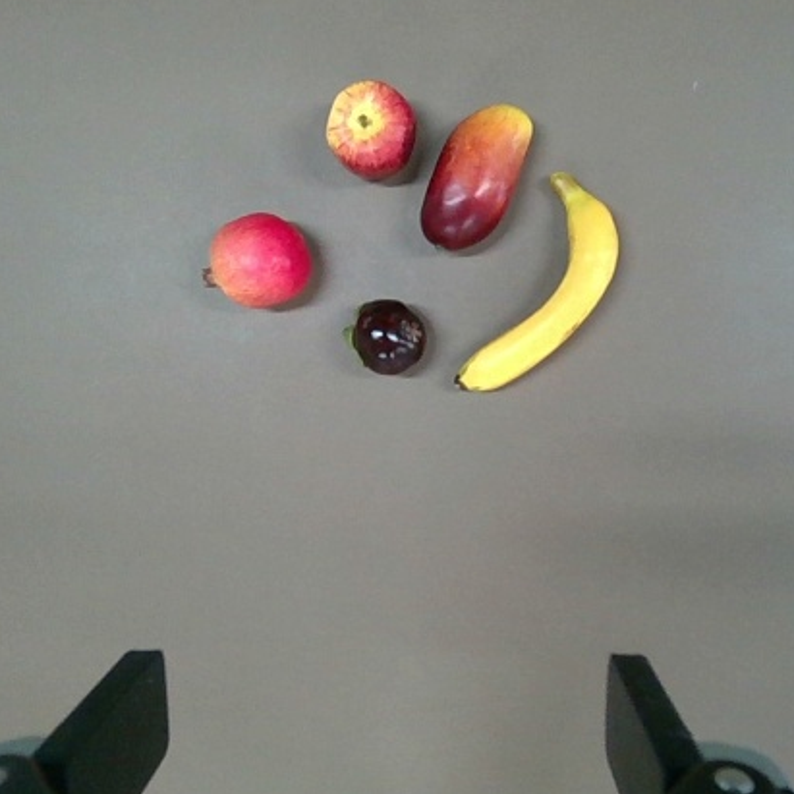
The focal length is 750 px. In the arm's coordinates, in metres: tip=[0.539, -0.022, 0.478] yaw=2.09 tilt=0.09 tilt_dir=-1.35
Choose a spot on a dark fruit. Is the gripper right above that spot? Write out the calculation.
Dark fruit: at (385, 335)
Where the gripper would land: (473, 448)
Offset right in the picture ≈ -0.065 m
Offset up in the picture ≈ 0.096 m
Picture right, in the arm's axes = (cos(yaw), sin(yaw)) = (cos(2.09), sin(2.09)) = (-0.496, 0.868)
Picture up, in the arm's axes = (-sin(yaw), cos(yaw)) = (-0.868, -0.496)
Move = offset right × picture right + offset up × picture up = -0.065 × (-0.496, 0.868) + 0.096 × (-0.868, -0.496) = (-0.051, -0.104) m
Goal = tip + move = (0.539, -0.022) + (-0.051, -0.104) = (0.488, -0.126) m
Distance to move = √((-0.051)² + (-0.104)²) = 0.116 m
Lined up (within 0.02 m)? 0.116 ≥ 0.02, so no
